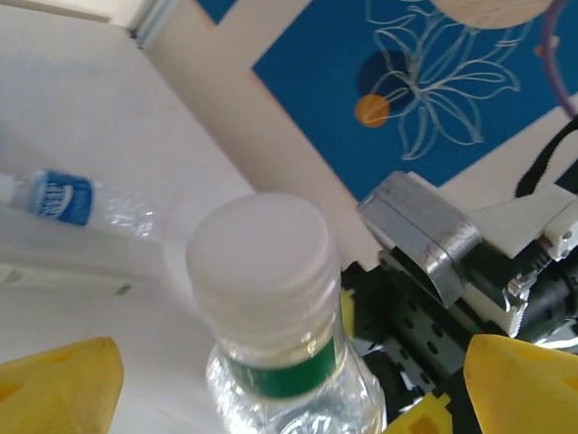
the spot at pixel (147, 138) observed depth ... 62.1 cm.
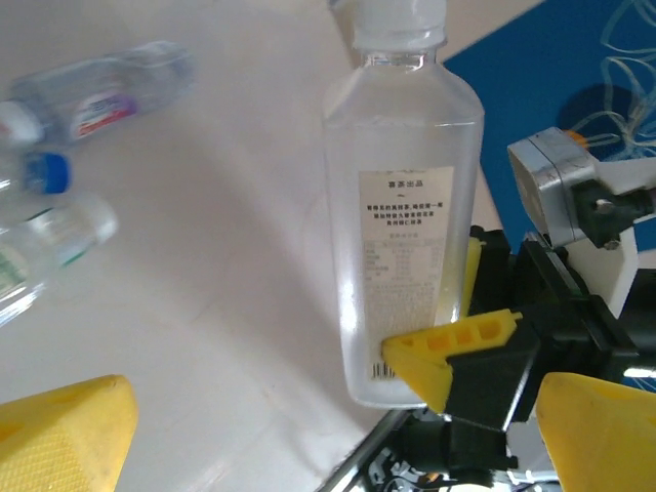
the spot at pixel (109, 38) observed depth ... 38.7 cm.
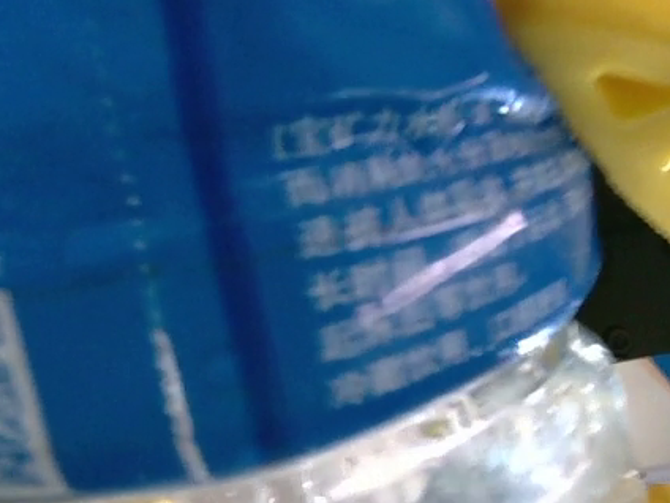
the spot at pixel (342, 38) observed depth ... 4.0 cm.
